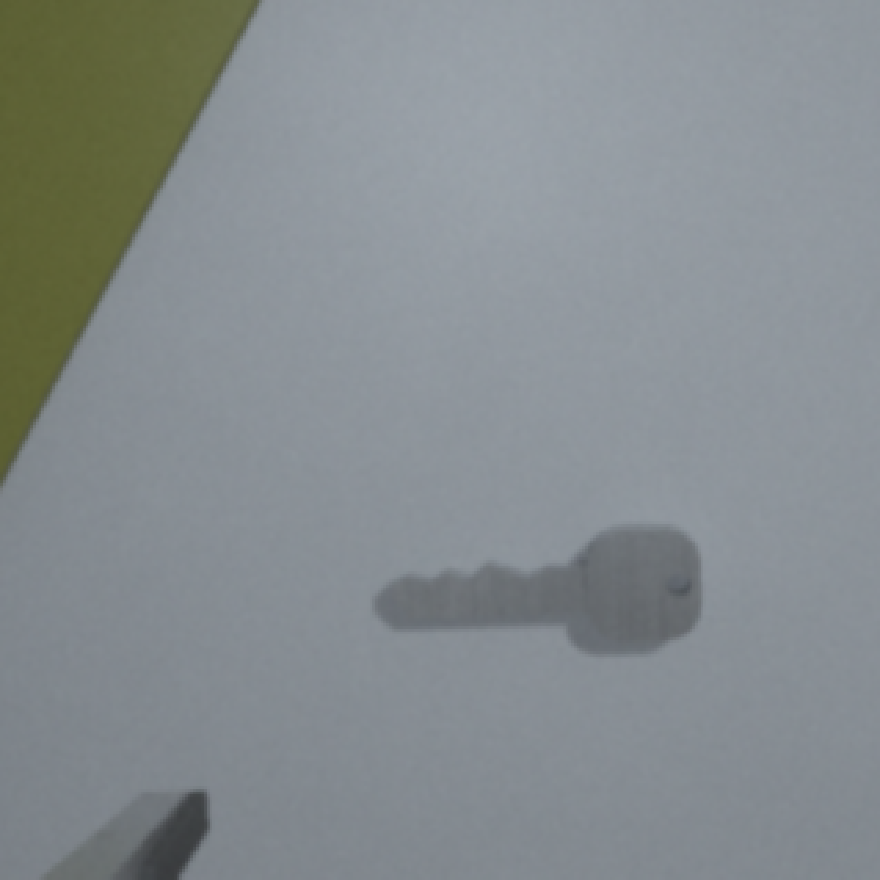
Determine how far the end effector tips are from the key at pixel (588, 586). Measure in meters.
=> 0.048
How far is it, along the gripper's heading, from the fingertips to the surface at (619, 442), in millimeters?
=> 51
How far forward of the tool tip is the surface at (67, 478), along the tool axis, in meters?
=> 0.051
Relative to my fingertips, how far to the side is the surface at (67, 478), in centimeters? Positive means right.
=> -8.5
